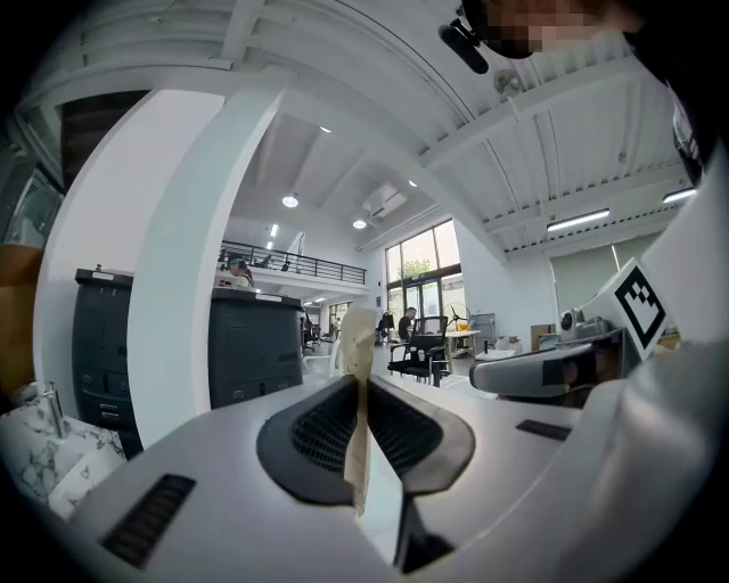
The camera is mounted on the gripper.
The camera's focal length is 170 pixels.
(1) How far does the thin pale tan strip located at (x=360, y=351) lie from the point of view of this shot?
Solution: roughly 0.1 meters
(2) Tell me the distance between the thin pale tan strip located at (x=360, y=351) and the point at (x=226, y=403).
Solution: roughly 0.8 meters
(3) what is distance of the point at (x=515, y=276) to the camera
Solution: roughly 3.4 meters
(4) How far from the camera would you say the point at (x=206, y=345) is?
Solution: roughly 0.5 meters
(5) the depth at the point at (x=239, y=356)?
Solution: roughly 0.6 meters
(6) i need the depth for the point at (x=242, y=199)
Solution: roughly 4.5 meters
